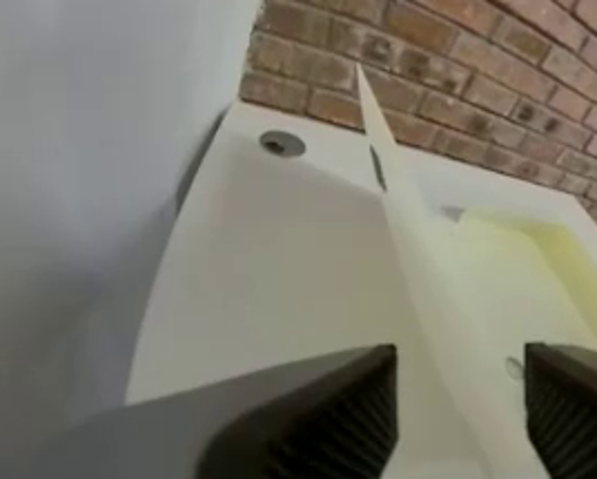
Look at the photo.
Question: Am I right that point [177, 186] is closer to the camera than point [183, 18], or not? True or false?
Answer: False

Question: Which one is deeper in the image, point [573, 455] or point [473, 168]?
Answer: Point [473, 168]

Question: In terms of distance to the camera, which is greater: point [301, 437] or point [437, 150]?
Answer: Point [437, 150]

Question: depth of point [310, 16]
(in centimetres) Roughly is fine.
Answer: Roughly 45 centimetres

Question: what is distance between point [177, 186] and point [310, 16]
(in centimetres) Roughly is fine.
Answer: Roughly 29 centimetres

